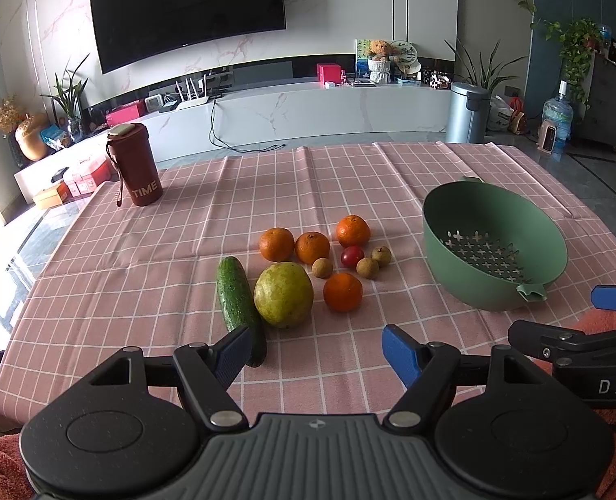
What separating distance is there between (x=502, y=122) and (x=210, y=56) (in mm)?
2107

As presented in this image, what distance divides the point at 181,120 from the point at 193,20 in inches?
24.94

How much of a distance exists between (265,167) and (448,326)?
46.3 cm

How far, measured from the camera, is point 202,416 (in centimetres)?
6.0

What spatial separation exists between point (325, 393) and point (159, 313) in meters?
0.22

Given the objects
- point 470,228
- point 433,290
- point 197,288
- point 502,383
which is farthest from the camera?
point 470,228

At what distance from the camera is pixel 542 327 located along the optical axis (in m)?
0.12

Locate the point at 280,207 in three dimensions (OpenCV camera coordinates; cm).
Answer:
(-4.5, -6.9, 48.8)

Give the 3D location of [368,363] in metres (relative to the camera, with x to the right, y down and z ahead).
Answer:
(0.059, 0.110, 0.277)

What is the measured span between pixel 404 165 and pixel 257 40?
1544 millimetres

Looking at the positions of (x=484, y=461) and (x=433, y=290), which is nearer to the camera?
(x=484, y=461)

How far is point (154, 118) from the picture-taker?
1524 millimetres

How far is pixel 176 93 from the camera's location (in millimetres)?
1647

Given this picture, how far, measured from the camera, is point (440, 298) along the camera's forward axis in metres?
0.33

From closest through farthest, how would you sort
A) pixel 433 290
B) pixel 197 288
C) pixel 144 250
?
pixel 433 290 → pixel 197 288 → pixel 144 250

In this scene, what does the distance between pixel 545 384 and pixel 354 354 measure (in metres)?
0.24

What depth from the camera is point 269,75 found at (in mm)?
1718

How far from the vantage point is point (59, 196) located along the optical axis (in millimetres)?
1480

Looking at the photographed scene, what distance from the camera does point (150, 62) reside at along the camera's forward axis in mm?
1479

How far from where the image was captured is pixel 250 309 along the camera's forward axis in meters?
0.30

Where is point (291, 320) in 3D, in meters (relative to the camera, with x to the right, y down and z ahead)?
(-0.016, 0.069, 0.290)

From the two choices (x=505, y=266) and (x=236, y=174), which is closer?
(x=505, y=266)

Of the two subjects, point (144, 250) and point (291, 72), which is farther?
point (291, 72)
